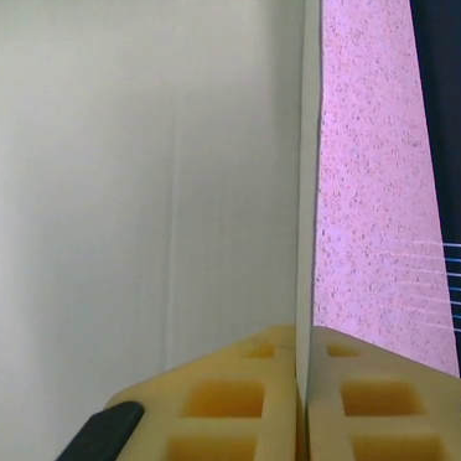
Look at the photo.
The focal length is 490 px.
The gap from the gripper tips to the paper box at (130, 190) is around 2.8 inches.
